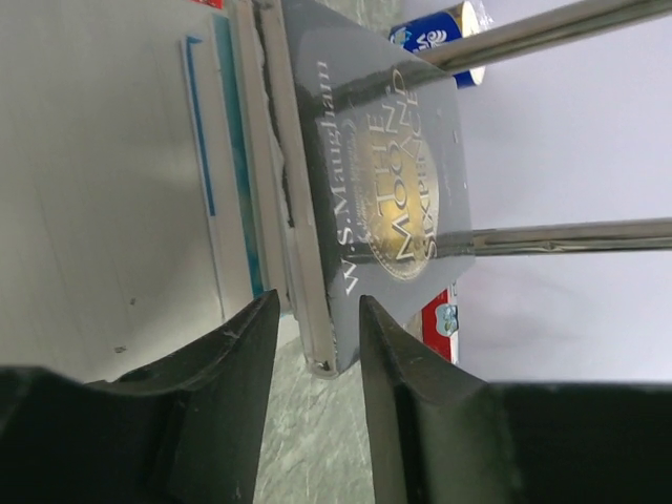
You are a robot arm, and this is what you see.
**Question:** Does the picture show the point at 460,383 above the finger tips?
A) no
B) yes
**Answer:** A

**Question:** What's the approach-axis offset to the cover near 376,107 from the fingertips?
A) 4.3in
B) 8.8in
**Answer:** A

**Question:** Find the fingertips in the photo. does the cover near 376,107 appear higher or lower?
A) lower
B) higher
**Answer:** B

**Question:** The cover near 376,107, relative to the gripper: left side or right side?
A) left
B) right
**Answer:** B

